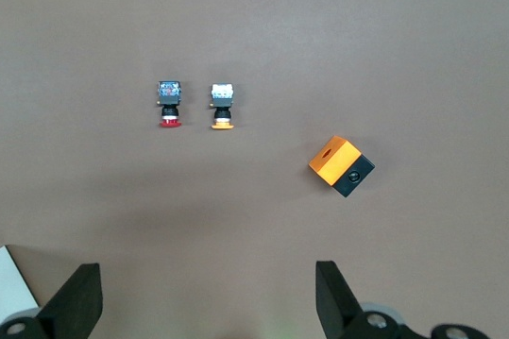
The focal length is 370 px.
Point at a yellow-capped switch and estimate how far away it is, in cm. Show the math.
Pixel: (340, 164)
Endpoints: (323, 148), (359, 182)
Size in the image = sqrt((359 - 323)^2 + (182 - 148)^2) = 50 px
Physical size: about 8.2 cm
Depth = focal length * physical size / size in the image = 370 * 8.2 / 50 = 60.7 cm
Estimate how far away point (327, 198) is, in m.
0.674
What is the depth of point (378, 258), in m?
0.689
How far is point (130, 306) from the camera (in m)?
0.701
